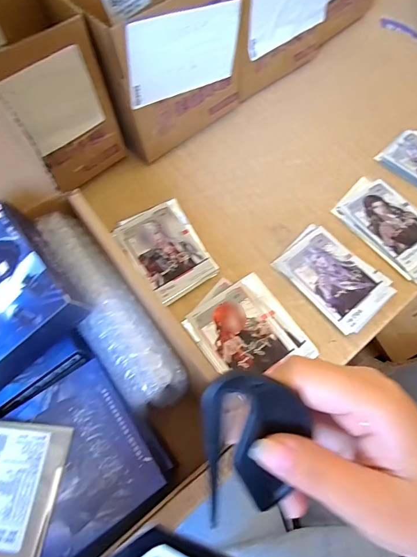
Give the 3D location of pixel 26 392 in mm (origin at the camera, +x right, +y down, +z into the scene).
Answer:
(-133, 83, 277)

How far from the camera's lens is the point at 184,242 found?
0.379 meters

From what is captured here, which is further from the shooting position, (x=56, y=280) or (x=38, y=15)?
(x=38, y=15)

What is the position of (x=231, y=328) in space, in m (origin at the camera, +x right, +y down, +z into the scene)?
(0.022, 0.046, 0.340)

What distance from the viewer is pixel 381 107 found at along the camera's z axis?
18.69 inches

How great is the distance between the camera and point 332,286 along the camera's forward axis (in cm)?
35.3

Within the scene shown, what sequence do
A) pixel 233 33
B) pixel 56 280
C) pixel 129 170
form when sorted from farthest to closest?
pixel 129 170 > pixel 233 33 > pixel 56 280

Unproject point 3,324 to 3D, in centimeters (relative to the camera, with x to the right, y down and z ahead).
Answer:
(-12.7, 2.8, 23.6)

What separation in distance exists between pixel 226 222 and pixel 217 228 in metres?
0.013

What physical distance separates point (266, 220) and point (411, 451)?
11.48 inches

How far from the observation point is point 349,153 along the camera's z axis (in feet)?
1.436

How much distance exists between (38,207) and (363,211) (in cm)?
31.9

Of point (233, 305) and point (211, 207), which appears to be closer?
point (233, 305)

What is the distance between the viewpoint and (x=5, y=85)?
0.296m

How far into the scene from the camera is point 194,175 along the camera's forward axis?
0.423m

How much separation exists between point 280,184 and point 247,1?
0.604 feet

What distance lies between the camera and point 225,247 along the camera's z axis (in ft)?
1.253

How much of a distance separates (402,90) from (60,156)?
1.485ft

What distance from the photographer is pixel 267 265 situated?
1.220 feet

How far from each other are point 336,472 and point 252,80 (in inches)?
17.52

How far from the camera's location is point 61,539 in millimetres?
227

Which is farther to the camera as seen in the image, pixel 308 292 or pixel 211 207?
pixel 211 207

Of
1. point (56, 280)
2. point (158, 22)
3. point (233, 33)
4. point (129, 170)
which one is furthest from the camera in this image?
point (129, 170)
